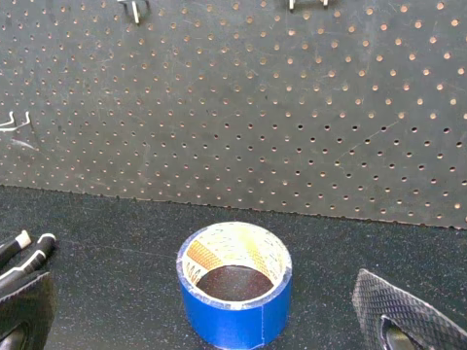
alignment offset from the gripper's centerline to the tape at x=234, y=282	Right 2.4 cm, then down 14.9 cm
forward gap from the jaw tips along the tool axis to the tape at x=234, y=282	13.9 cm
